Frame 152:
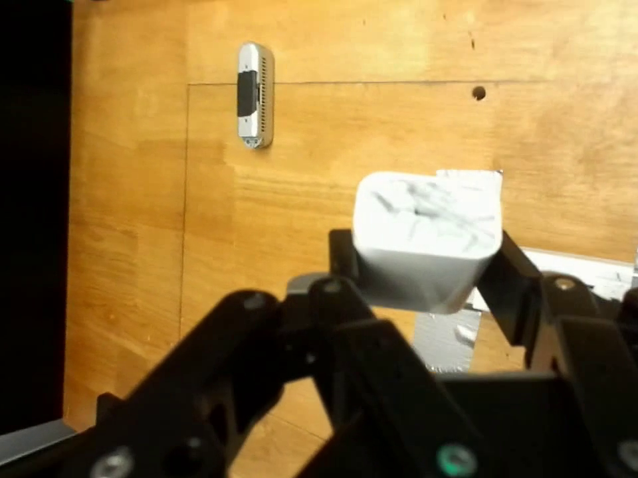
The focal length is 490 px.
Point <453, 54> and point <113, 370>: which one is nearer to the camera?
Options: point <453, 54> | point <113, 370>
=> point <453, 54>
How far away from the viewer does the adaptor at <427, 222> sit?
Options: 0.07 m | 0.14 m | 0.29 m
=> 0.14 m
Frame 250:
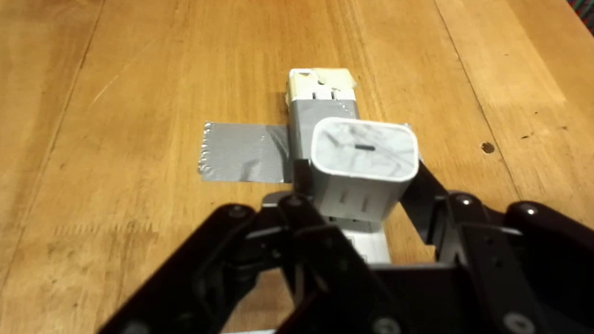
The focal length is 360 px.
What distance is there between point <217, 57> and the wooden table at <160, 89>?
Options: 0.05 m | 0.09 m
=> 0.05 m
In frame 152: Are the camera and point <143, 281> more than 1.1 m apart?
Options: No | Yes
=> No
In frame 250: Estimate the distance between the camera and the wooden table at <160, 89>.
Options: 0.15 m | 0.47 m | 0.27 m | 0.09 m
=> 0.27 m
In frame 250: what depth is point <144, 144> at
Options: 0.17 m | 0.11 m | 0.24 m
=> 0.24 m
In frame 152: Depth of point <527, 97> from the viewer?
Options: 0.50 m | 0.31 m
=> 0.31 m
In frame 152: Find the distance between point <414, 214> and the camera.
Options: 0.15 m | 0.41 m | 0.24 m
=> 0.15 m
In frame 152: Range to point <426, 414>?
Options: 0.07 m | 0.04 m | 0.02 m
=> 0.07 m
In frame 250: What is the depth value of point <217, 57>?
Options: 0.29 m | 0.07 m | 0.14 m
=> 0.29 m
